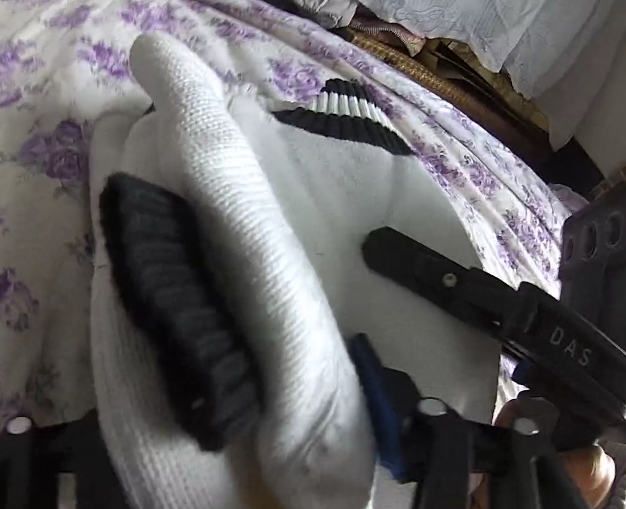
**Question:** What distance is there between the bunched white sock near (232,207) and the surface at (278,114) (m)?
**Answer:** 0.104 m

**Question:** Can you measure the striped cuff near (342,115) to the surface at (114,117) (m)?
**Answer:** 0.125 m

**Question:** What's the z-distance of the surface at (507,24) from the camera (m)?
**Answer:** 0.419 m

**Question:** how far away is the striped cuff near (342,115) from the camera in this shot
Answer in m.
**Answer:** 0.178 m

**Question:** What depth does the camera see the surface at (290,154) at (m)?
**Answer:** 0.147 m

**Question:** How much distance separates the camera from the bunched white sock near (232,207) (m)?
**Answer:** 0.081 m

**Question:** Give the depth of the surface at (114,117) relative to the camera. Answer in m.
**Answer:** 0.142 m

